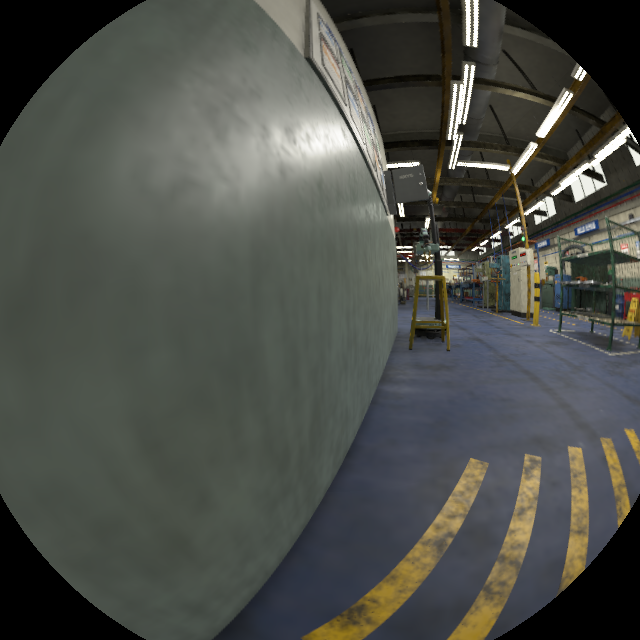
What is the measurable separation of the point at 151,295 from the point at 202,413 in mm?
108

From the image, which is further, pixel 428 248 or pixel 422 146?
pixel 422 146

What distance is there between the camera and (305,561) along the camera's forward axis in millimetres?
248

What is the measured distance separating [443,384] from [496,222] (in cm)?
1022.8

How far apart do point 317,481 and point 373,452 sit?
288 millimetres

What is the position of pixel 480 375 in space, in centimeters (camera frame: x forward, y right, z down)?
(109.3, 100.9, 34.9)

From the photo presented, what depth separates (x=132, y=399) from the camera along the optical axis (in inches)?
4.10

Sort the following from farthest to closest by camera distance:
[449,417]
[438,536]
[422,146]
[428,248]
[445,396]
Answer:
1. [422,146]
2. [428,248]
3. [445,396]
4. [449,417]
5. [438,536]

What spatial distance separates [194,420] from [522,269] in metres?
5.60

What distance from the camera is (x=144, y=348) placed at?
11.7 cm

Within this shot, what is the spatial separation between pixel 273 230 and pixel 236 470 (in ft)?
0.95

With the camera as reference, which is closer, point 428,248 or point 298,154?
point 298,154

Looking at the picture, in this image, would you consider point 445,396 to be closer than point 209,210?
No

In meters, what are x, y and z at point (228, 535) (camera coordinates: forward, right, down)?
(0.156, -0.111, 0.260)

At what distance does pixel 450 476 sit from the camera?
1.443 feet

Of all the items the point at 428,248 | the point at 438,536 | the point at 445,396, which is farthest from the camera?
the point at 428,248

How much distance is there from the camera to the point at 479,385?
96.9 cm

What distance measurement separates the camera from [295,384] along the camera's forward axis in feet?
1.04

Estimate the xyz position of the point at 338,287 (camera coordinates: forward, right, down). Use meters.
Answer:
(0.487, 0.041, -0.073)

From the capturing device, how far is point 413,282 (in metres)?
15.91

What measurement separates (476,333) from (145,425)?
3008mm

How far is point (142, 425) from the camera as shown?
0.11m

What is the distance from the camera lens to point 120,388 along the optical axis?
0.10 m
